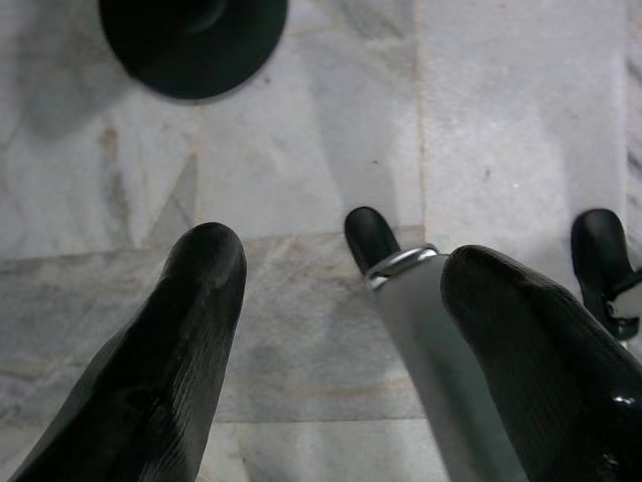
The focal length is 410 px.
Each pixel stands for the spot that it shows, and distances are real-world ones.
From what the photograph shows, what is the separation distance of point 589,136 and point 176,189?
0.630 metres

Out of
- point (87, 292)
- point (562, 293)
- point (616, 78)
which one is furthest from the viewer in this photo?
point (87, 292)

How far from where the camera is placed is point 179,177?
0.649m

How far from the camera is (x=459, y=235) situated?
24.32 inches

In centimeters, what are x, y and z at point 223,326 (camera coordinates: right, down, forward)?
(-2.1, 1.7, 8.3)

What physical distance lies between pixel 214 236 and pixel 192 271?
1.8cm

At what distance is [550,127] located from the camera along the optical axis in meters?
0.591

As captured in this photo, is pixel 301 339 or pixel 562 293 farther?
pixel 301 339

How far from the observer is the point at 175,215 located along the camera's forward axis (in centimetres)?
65.7

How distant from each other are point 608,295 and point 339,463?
481 mm

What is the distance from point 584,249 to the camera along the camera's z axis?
22.98 inches

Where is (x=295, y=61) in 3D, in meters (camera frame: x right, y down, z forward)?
(-0.045, -0.272, 0.613)

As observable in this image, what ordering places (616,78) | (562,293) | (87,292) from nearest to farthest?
(562,293) → (616,78) → (87,292)

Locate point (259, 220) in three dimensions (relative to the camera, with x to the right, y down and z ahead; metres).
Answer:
(-0.104, -0.034, 0.644)

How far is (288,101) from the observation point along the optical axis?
62.0 centimetres

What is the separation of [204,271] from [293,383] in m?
0.625

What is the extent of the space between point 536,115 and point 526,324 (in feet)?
2.040

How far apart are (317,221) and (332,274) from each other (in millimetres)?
86

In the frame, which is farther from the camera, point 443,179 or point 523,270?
point 443,179

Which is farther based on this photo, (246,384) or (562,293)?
(246,384)

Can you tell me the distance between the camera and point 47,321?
698mm

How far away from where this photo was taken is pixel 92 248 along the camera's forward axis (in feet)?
2.220

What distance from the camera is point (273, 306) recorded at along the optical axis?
2.144ft
